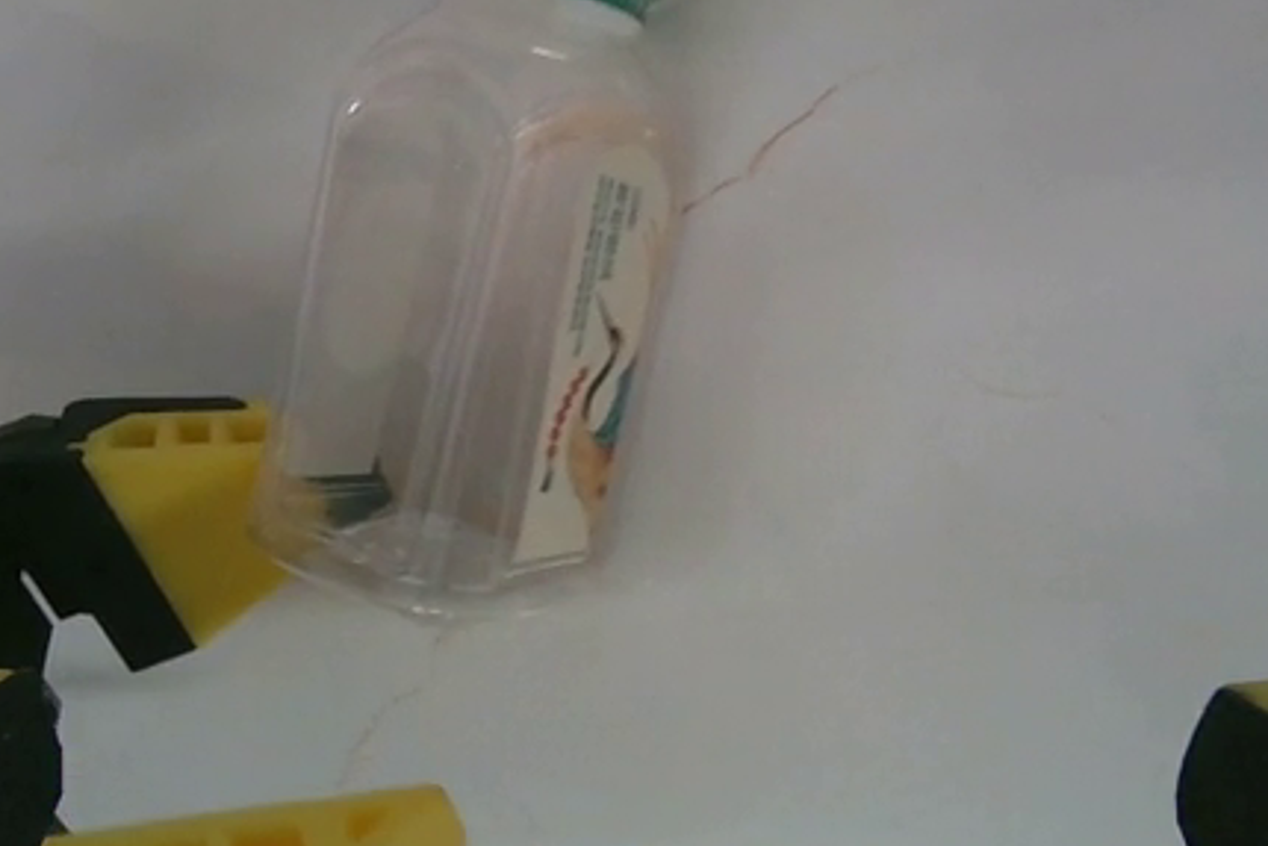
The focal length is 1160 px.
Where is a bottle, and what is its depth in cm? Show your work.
Location: (499, 201)
Opposite edges: (330, 135), (676, 210)
Size in the image = √((676 − 330)² + (210 − 135)²) = 354 px
True size ≈ 7.0 cm
Depth = focal length × true size / size in the image = 1160 × 7.0 / 354 = 22.9 cm
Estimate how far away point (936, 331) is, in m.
0.214
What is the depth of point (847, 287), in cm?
22.3
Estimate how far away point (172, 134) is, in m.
0.320
